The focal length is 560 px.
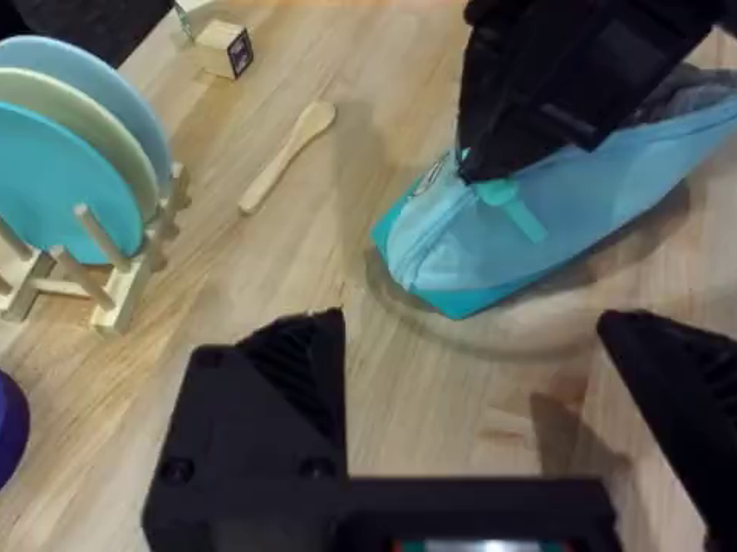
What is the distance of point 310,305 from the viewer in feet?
1.092

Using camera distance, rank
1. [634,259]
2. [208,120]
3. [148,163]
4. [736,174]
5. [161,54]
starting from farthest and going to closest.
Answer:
[161,54] > [208,120] > [736,174] > [634,259] > [148,163]

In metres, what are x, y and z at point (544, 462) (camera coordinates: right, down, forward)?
(0.087, 0.093, 0.280)

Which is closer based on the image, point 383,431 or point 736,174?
point 383,431

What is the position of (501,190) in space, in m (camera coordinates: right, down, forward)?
(0.059, -0.038, 0.252)

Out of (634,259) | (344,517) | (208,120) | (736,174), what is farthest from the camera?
(208,120)

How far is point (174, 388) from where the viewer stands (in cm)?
30.8

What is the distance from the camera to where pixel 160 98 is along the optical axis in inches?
17.21

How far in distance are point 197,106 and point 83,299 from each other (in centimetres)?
17.7

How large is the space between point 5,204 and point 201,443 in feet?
0.875

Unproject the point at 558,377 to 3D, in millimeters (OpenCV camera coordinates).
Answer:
(101, 55, 303)

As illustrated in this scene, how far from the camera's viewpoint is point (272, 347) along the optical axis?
16.6 cm

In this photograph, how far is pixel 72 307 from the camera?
339 millimetres

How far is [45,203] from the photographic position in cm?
30.7

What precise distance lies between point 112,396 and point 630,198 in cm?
30.2

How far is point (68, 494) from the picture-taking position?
280 mm

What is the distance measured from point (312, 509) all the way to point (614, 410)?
0.239m

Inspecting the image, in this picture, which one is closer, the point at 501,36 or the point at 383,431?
the point at 501,36

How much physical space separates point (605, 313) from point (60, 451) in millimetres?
277

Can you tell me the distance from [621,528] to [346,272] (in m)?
0.195

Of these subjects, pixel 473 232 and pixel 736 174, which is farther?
pixel 736 174

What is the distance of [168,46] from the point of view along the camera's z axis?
1.547 feet

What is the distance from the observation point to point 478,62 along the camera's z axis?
0.238 metres
